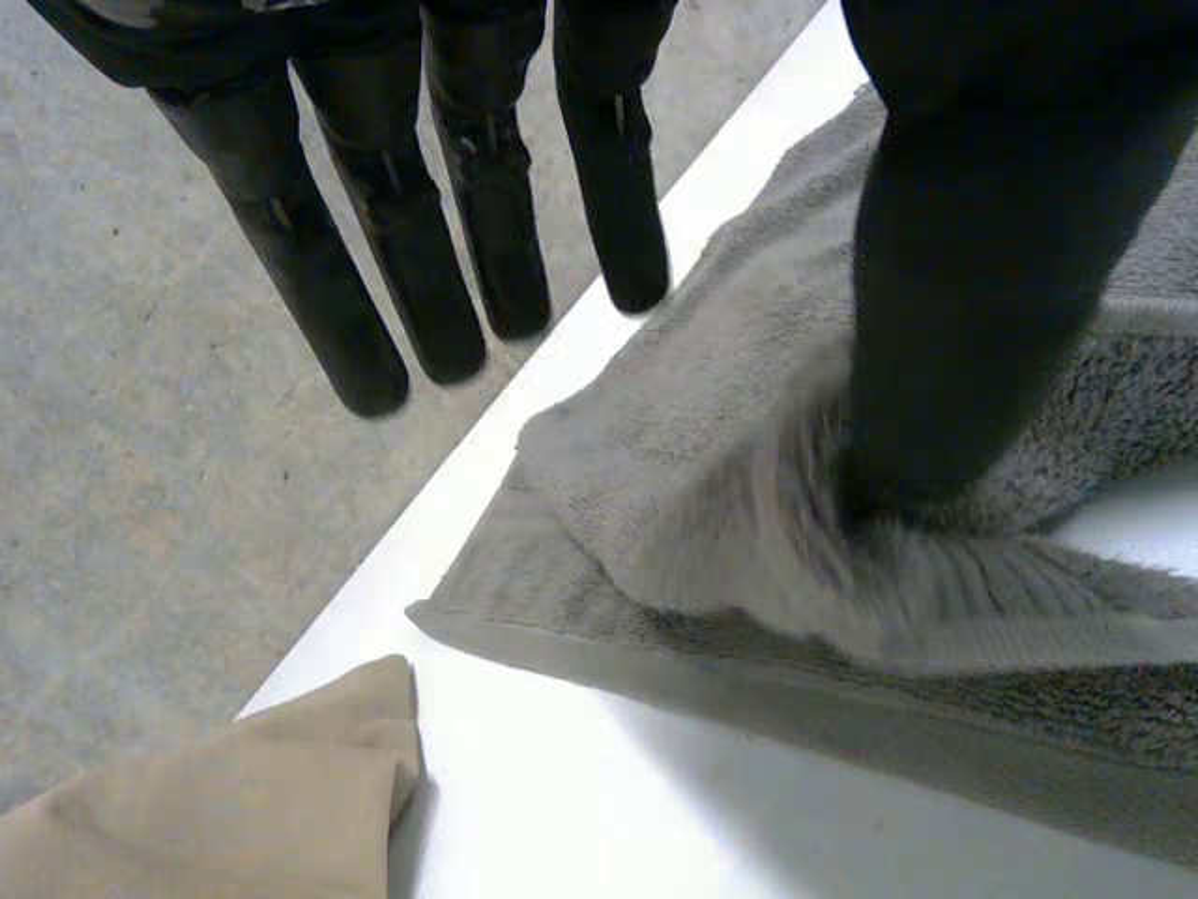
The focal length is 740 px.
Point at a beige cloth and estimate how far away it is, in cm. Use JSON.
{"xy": [281, 806], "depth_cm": 24.7}
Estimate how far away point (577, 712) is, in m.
0.282
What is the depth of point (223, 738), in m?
0.255
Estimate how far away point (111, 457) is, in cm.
58.1
